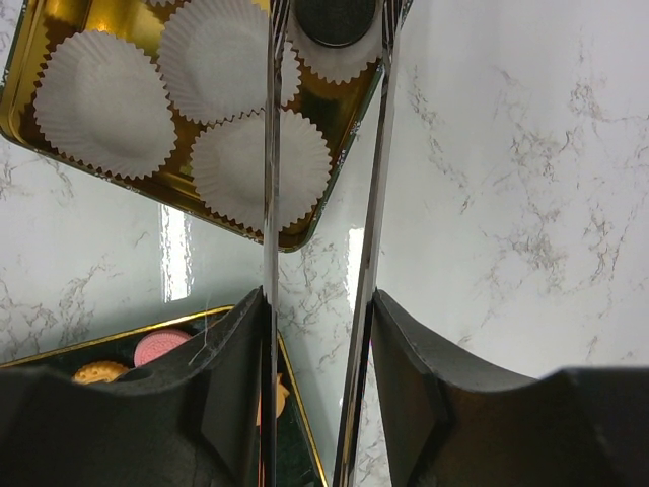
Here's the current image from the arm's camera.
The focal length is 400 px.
open gripper how much for the cup liner located at x=99, y=103? Measure in cm.
Answer: About 7.7 cm
What distance is the cup liner located at x=99, y=103 from the camera at? Measure in cm.
Answer: About 21.6 cm
